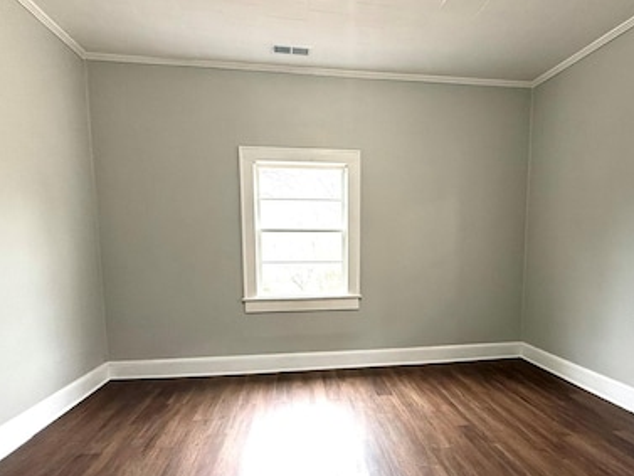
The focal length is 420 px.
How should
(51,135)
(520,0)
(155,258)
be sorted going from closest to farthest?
1. (520,0)
2. (51,135)
3. (155,258)

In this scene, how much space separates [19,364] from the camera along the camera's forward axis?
2.87 m

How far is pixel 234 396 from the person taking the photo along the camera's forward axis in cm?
347

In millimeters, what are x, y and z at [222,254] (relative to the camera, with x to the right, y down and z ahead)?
(-843, 199, 4135)

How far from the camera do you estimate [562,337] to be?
3608mm

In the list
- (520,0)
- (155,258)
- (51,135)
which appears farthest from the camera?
(155,258)

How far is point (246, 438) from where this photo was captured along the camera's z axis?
8.78ft

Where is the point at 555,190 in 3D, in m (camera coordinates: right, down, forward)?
(2.29, -0.43, 3.86)

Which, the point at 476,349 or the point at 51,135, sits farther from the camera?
the point at 476,349

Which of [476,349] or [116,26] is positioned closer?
[116,26]

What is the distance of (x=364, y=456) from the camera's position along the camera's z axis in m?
2.32

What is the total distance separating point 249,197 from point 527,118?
293 centimetres

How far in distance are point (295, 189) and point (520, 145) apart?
7.76 ft

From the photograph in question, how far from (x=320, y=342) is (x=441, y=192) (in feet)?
6.40

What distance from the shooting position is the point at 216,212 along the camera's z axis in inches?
163

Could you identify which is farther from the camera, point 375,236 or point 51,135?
point 375,236

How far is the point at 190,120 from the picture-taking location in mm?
4137

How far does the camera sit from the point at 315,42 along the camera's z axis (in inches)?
145

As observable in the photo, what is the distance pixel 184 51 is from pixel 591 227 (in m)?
3.71

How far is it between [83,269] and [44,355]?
846 mm

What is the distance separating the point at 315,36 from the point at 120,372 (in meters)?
3.38

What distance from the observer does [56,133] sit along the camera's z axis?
355cm

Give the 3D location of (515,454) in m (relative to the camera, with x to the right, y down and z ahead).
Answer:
(1.19, 1.30, 2.23)
